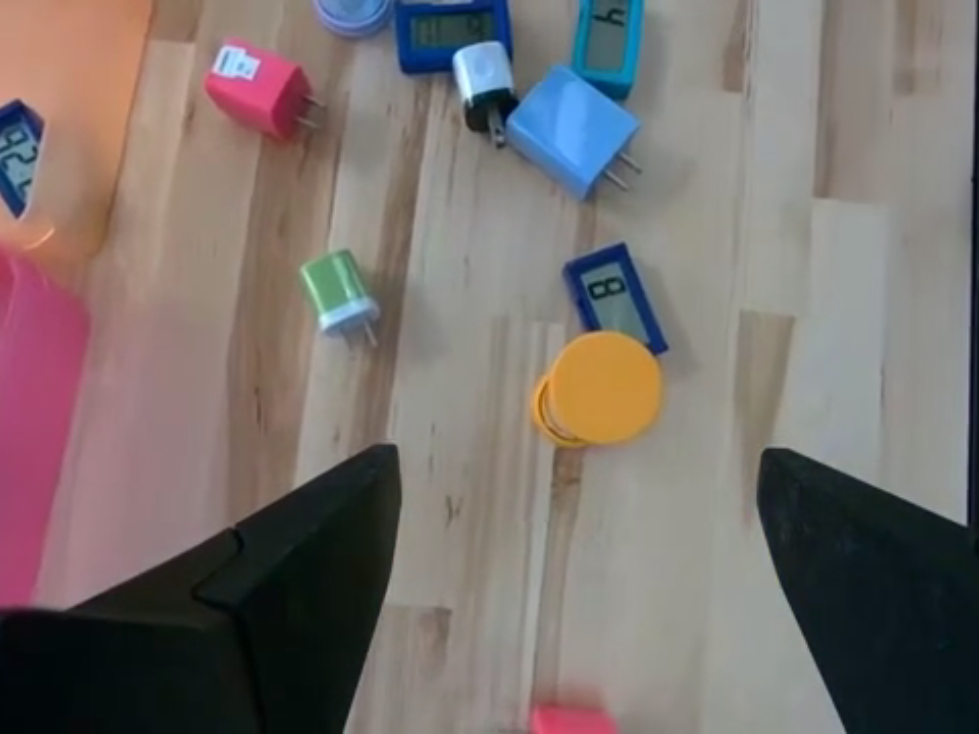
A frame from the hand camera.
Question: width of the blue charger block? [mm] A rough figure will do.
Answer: The true width of the blue charger block is 55 mm.

